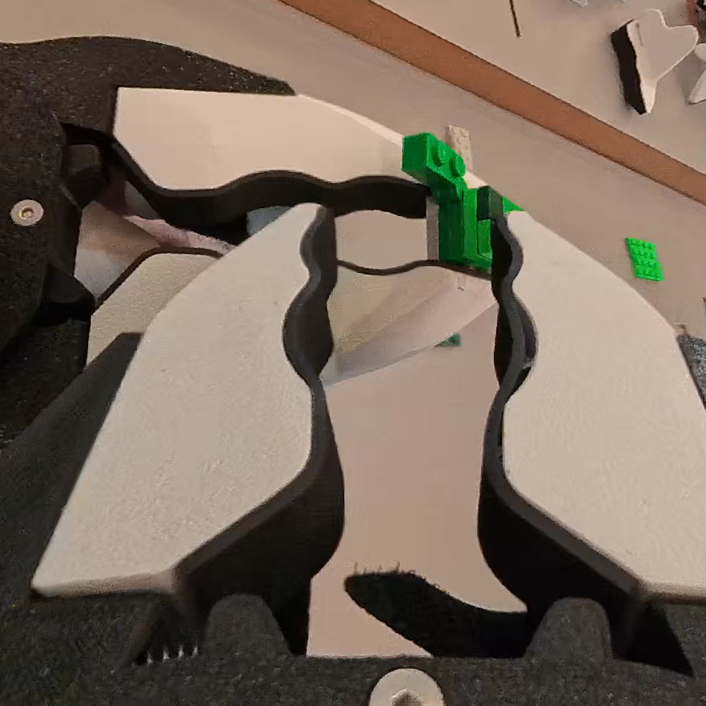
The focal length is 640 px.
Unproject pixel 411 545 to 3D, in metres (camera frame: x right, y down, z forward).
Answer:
(0.031, 0.090, 0.332)

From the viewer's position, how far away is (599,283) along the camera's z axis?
10.0 cm

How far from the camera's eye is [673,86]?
513 millimetres

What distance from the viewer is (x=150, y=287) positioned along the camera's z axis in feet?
0.45

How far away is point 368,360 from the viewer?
0.468 ft

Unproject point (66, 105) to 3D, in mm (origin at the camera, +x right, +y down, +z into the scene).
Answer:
(-63, -56, 142)

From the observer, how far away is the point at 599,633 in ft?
0.20

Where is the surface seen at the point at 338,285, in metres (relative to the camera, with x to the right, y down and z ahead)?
(-0.002, -0.016, 0.141)

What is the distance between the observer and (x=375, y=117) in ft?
1.22

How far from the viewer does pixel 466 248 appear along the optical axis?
5.52 inches

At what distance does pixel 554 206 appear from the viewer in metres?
0.44

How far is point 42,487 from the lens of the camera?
0.252 feet
